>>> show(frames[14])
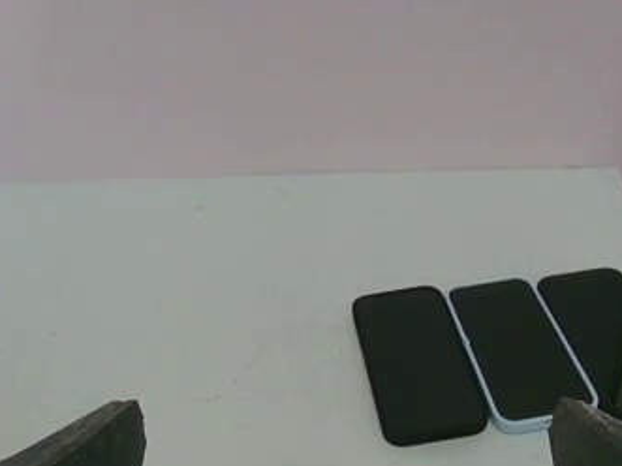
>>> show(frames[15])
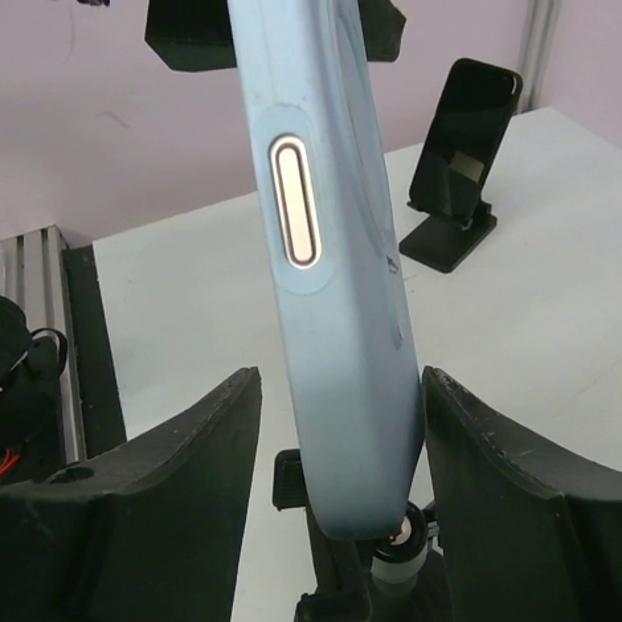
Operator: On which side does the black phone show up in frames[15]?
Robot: right
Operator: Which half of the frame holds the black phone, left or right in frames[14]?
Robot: right
